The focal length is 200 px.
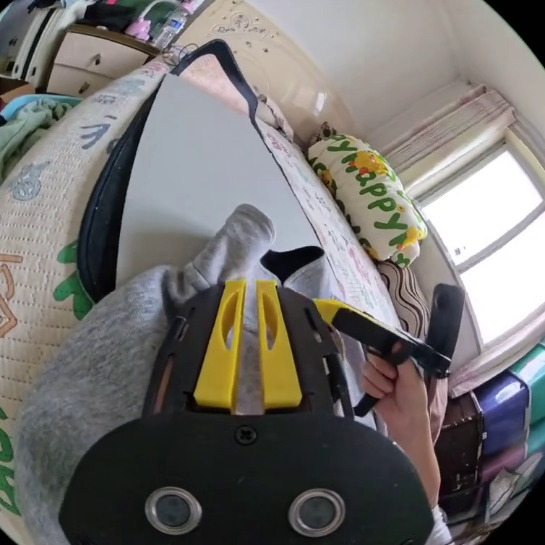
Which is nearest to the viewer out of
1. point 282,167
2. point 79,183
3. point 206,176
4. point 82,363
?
point 82,363

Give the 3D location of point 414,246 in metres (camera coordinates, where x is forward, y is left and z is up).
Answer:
(1.163, -0.942, 0.174)

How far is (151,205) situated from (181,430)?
20.9cm

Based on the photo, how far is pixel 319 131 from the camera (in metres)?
1.501

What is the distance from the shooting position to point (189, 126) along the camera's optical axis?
0.345 meters

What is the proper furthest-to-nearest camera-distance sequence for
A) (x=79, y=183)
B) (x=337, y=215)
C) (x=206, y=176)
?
1. (x=337, y=215)
2. (x=206, y=176)
3. (x=79, y=183)

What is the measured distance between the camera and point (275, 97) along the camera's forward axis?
1.212 meters

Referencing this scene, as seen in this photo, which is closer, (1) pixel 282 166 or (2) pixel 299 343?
(2) pixel 299 343

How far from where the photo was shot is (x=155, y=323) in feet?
0.382

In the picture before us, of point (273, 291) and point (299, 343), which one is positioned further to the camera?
point (273, 291)

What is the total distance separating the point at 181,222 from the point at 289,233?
0.243 meters

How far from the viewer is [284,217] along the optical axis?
0.437 m

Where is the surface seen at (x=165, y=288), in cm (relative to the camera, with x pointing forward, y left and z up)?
(14.1, 8.2, -1.2)

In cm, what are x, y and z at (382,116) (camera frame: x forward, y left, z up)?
(158.6, -119.0, 160.7)

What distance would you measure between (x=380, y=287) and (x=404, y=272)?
39.2cm

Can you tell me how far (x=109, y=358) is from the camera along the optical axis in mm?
88

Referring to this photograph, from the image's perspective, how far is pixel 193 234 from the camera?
21.0cm

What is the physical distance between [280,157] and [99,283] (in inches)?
34.64

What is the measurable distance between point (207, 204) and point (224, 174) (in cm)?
12.0

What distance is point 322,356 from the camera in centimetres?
7.6

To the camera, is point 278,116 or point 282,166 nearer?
point 282,166

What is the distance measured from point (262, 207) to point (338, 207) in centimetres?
103.3

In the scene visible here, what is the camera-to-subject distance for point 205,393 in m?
0.059
